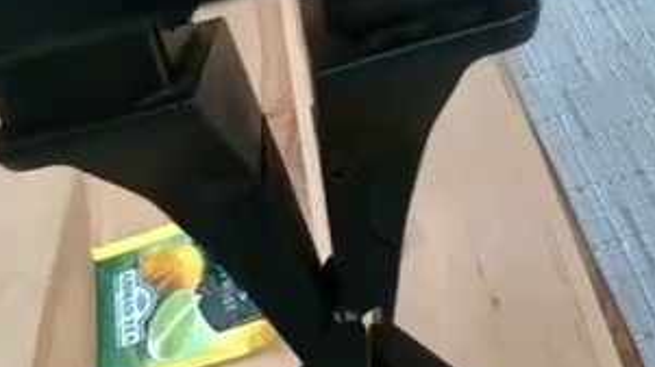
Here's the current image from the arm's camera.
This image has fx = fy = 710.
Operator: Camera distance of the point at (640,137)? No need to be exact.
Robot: approx. 244 mm
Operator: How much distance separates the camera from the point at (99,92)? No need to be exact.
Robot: approx. 89 mm
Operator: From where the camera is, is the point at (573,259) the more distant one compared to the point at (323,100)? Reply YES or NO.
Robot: YES
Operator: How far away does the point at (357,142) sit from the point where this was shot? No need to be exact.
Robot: approx. 101 mm
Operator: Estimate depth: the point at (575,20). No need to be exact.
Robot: approx. 280 mm
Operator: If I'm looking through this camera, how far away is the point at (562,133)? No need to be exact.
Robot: approx. 254 mm
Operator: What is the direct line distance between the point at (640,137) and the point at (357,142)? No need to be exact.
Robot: approx. 176 mm
